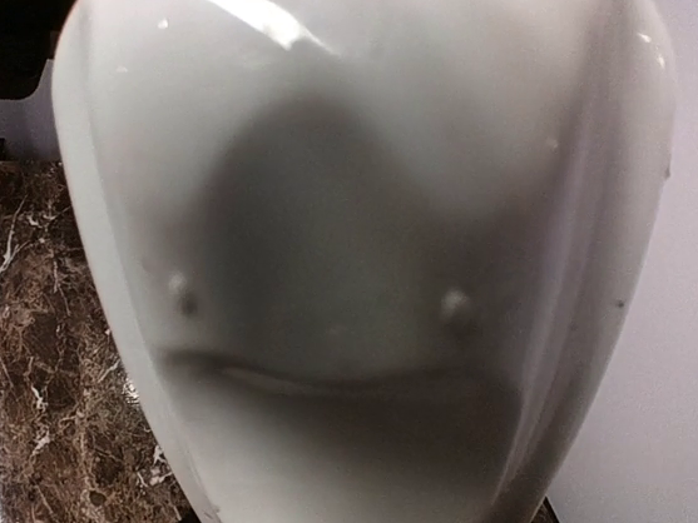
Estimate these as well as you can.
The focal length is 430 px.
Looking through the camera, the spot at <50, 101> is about 20.2 inches away.
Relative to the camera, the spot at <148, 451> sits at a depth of 14.9 inches.
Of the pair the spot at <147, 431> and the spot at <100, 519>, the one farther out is the spot at <147, 431>.
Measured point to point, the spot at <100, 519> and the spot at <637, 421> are 25.8 inches apart.
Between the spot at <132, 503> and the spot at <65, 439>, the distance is 3.6 inches.
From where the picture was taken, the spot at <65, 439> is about 13.4 inches away.
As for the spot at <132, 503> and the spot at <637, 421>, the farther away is the spot at <637, 421>.
